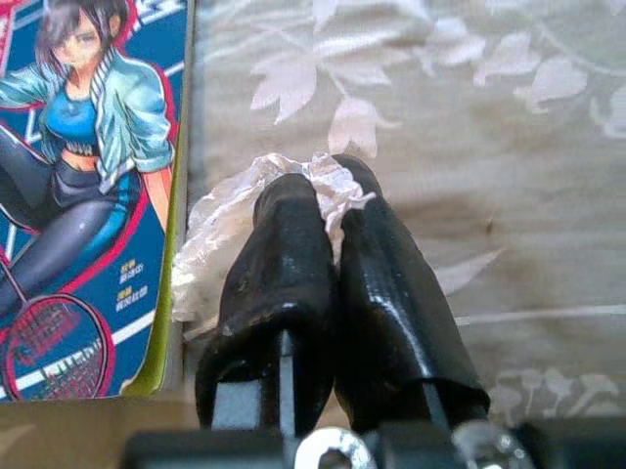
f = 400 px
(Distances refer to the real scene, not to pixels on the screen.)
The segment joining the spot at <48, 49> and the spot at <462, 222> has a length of 21 cm.
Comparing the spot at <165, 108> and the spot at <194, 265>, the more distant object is the spot at <165, 108>.
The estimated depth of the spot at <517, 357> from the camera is 12 cm.
